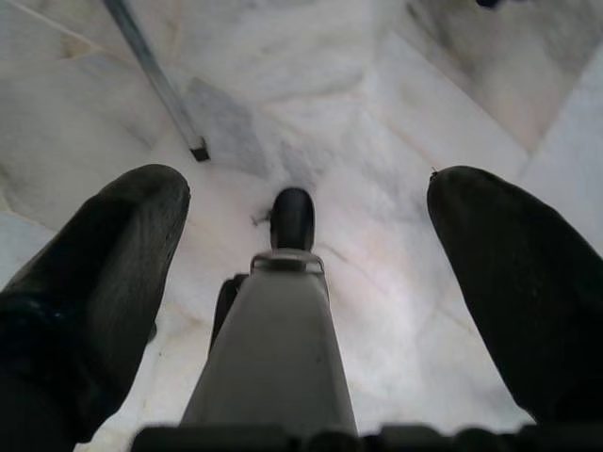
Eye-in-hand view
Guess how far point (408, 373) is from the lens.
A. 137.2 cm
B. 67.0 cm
B
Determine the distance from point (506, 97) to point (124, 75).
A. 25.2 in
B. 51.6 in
A
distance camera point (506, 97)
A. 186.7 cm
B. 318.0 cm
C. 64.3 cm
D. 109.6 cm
C
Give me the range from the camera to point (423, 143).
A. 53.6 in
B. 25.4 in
B
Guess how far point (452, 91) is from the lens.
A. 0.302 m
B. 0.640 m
B
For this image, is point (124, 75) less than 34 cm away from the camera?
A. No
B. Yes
A
